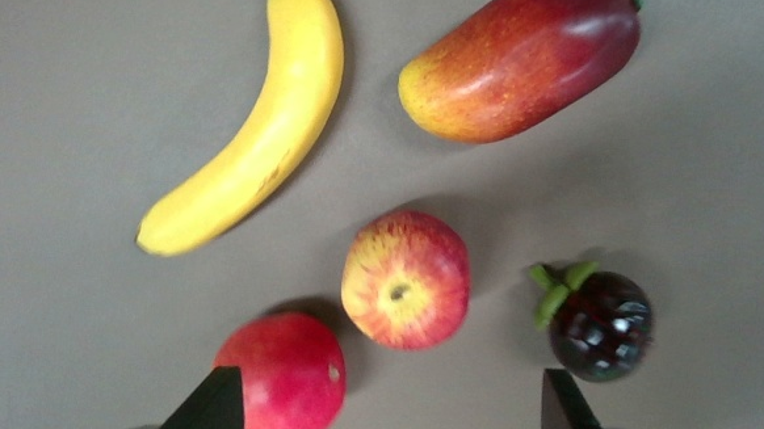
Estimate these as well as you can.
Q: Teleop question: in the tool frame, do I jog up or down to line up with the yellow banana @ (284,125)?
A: up
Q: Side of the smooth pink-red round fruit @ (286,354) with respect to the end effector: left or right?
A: left
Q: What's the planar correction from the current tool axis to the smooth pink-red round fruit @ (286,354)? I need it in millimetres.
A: 65 to the left, then 30 down
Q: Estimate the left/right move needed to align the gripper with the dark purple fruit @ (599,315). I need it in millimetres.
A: 102 to the right
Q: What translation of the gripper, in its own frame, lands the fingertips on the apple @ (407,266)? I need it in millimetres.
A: 2 to the right, then 23 up, then 92 forward
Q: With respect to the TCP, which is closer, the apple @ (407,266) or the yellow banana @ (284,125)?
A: apple
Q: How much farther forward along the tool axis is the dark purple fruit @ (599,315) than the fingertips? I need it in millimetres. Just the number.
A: 103
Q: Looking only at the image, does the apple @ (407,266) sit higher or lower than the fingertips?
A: higher
